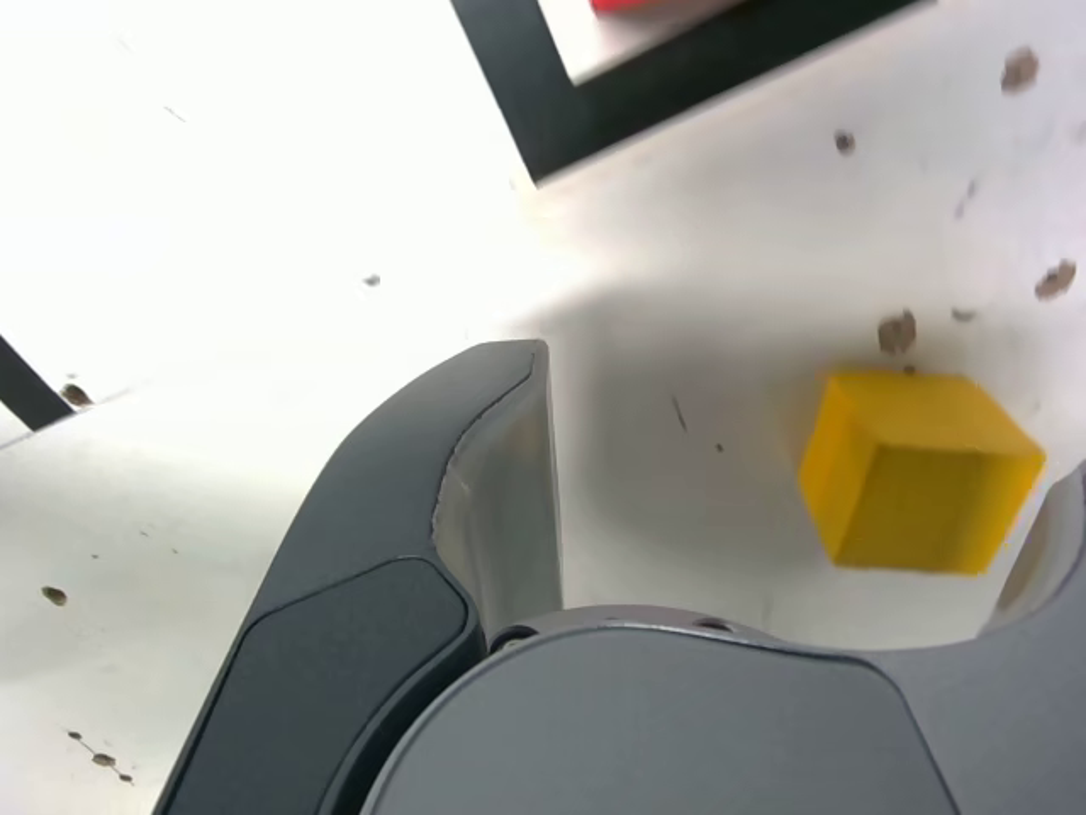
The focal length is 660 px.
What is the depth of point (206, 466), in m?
0.224
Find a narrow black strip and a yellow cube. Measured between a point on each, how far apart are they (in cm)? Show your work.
Narrow black strip: pixel (27, 398), depth ~ 21.4 cm
Yellow cube: pixel (918, 474), depth ~ 15.9 cm
Offset in the image plane ~ 25.9 cm
Depth offset = 21.4 - 15.9 = 5.5 cm
Distance = sqrt(offset in the image plane**2 + depth offset**2) = sqrt(25.9**2 + 5.5**2) = 26.5 cm
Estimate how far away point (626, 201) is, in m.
0.169
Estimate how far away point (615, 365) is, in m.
0.194
